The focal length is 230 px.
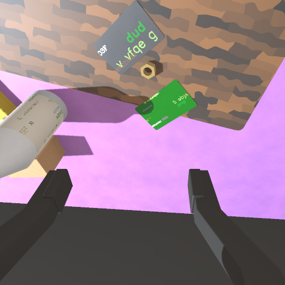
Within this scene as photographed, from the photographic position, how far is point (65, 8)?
0.985 ft

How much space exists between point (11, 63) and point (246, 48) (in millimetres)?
339

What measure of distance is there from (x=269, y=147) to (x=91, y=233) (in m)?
0.530

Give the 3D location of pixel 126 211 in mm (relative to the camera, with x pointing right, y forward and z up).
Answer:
(-46, 711, -210)

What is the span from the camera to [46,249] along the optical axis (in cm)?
66.4

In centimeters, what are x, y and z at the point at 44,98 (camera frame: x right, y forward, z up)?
(-15.1, 37.6, 6.8)

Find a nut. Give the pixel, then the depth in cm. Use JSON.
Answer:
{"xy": [146, 73], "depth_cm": 33.0}

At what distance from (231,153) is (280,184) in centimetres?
12.9

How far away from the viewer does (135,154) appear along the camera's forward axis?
1.478ft

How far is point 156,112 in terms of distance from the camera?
0.376 m

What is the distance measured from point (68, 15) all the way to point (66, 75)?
87 millimetres

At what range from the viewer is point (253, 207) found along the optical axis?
491 mm

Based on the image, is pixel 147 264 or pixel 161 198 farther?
pixel 147 264

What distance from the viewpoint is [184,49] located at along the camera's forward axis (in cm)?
30.2

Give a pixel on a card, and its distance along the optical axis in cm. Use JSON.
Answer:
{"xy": [128, 38], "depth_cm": 30.7}

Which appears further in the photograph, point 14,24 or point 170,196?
point 170,196

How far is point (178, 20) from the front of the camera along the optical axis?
0.920ft

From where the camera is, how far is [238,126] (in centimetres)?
36.3

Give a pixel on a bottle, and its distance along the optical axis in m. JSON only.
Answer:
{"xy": [18, 138], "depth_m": 0.315}
